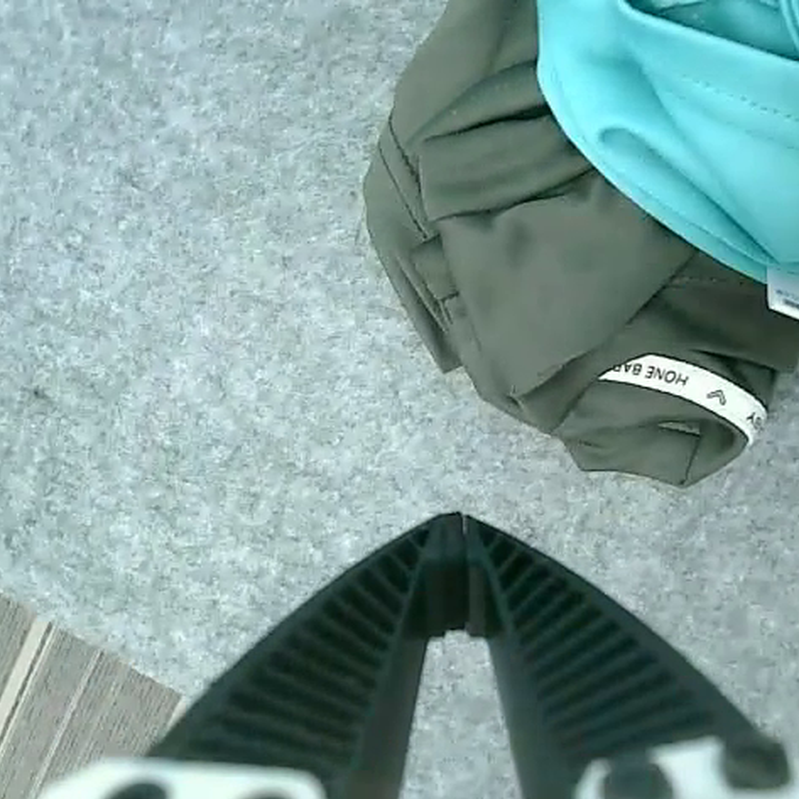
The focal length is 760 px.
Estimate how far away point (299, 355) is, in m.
0.250
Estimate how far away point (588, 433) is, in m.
0.234
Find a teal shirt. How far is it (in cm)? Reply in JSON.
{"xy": [781, 119], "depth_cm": 16.5}
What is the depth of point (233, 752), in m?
0.080
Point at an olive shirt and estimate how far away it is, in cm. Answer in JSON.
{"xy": [527, 272], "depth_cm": 19.9}
